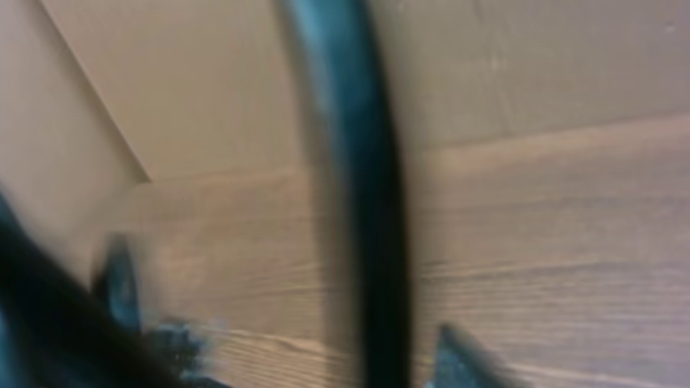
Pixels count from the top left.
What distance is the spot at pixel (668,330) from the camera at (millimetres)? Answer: Maybe 380 millimetres.
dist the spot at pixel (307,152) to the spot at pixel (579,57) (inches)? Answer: About 17.9 inches, straight-line.
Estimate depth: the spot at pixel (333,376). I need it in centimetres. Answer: Somewhere near 45.7 centimetres.
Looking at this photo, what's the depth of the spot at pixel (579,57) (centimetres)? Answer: I'd estimate 60.2 centimetres.
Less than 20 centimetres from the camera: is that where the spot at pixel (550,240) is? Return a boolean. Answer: false
